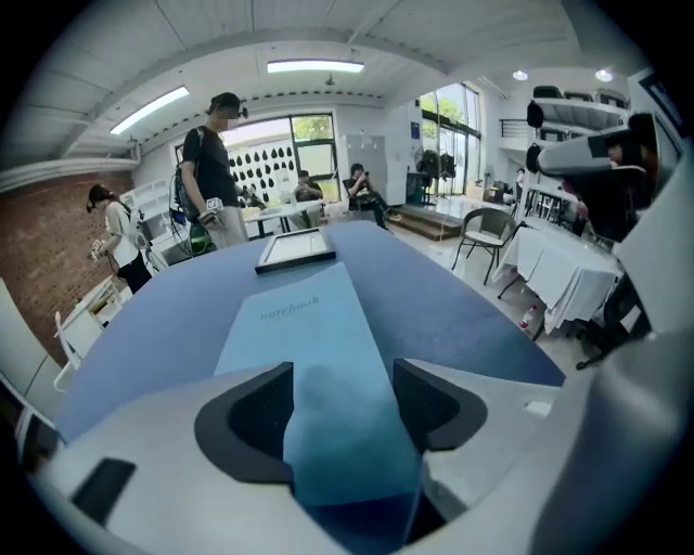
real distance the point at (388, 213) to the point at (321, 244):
277 centimeters
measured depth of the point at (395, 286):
22 centimeters
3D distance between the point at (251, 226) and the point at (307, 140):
243 centimeters
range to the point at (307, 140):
307 centimeters
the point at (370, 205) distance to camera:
271 centimeters
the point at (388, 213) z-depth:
276 centimeters
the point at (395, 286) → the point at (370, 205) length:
283 centimeters
